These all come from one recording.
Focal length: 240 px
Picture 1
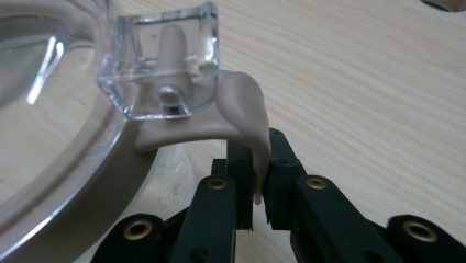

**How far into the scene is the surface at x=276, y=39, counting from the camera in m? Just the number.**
0.198

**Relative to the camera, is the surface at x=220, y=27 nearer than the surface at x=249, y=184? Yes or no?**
no

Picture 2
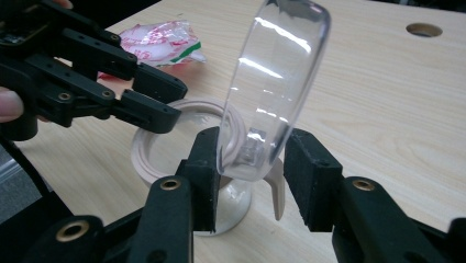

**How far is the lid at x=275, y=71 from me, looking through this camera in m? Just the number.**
0.075

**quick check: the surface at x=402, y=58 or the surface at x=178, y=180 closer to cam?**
surface at x=178, y=180

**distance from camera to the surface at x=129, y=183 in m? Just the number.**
0.253

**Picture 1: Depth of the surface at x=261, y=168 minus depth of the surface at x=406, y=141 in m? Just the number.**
-0.068

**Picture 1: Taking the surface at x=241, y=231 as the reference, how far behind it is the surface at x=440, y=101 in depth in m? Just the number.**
0.047

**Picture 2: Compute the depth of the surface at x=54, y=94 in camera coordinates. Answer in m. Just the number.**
0.139

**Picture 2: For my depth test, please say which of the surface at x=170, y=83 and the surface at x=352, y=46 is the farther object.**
surface at x=352, y=46

